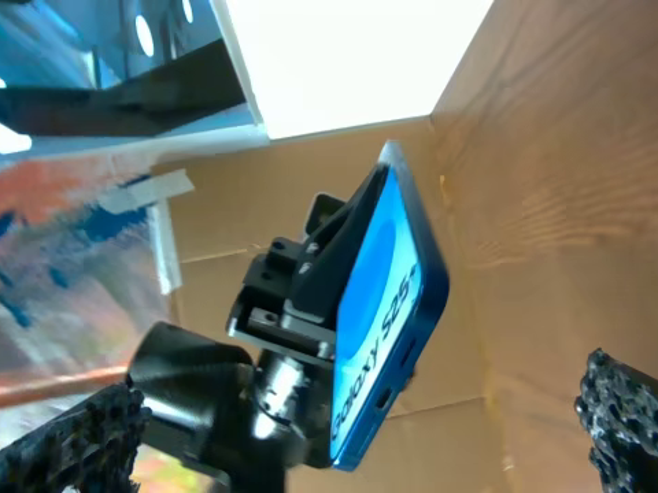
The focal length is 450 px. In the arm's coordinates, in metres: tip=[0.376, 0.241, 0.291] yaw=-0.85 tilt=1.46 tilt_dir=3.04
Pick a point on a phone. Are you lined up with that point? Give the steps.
Phone: pixel (394, 300)
Spot straight below the gripper: right of the picture
Error right in the picture ~ -0.027 m
Error up in the picture ~ -0.022 m
Picture right, in the arm's axes = (cos(yaw), sin(yaw)) = (cos(-0.85), sin(-0.85)) = (0.660, -0.751)
Picture up, in the arm's axes = (-sin(yaw), cos(yaw)) = (0.751, 0.660)
Move = error right * picture right + error up * picture up = -0.027 * (0.660, -0.751) + (-0.022) * (0.751, 0.660) = (-0.034, 0.006) m
New position = tip + move = (0.376, 0.241) + (-0.034, 0.006) = (0.342, 0.247) m
Distance to move = sqrt((-0.034)**2 + 0.006**2) = 0.035 m
Lined up (within 0.02 m)? 0.035 >= 0.02, so no
